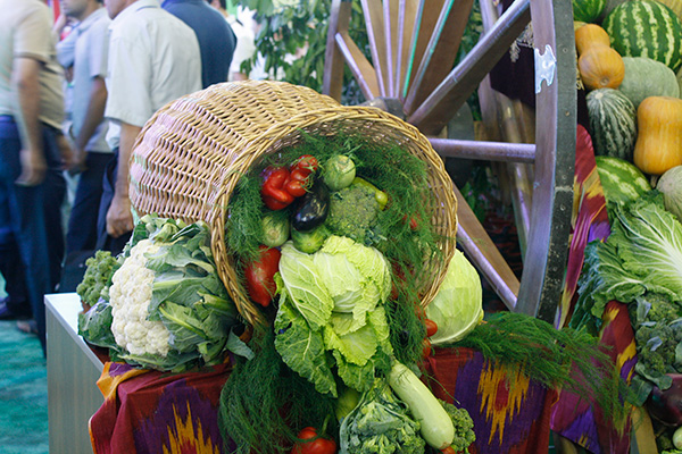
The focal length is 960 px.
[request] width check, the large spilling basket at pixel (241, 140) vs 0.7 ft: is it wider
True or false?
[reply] true
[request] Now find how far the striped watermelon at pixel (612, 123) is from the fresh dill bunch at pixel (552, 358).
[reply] ~2.6 ft
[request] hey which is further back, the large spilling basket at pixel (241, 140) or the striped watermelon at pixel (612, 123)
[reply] The striped watermelon, it's more distant.
